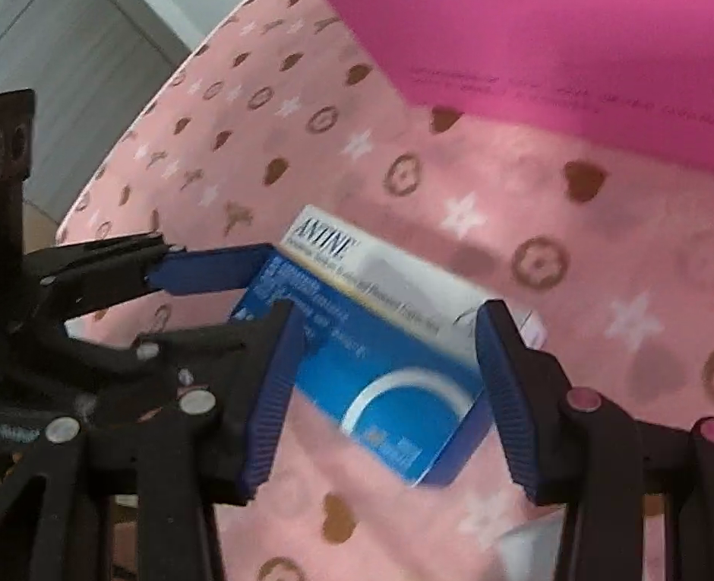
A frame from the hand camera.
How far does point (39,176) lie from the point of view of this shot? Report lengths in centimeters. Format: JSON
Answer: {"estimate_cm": 116.7}
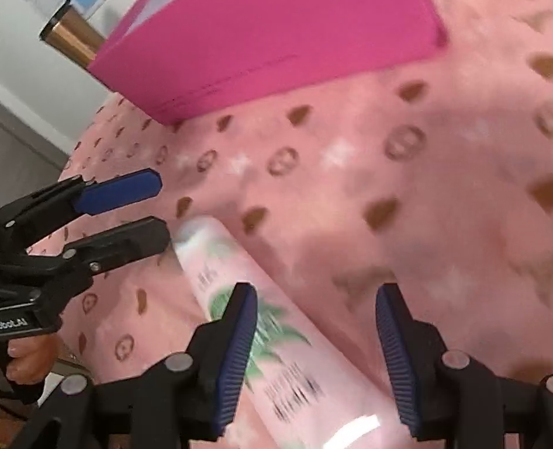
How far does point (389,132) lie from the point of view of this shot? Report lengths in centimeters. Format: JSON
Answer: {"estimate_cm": 17.9}
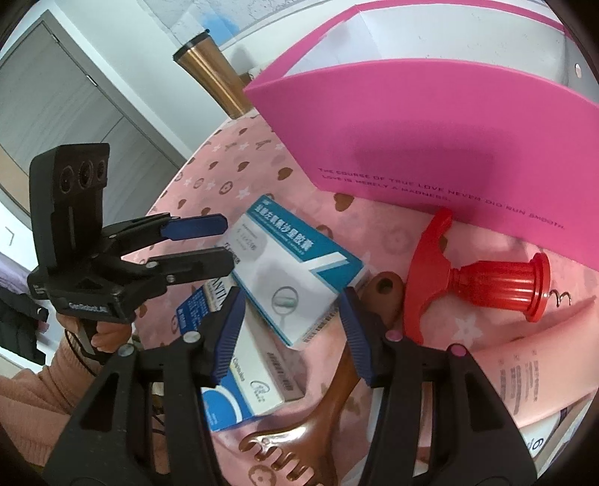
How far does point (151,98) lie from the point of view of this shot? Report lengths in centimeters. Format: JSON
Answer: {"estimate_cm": 88.6}
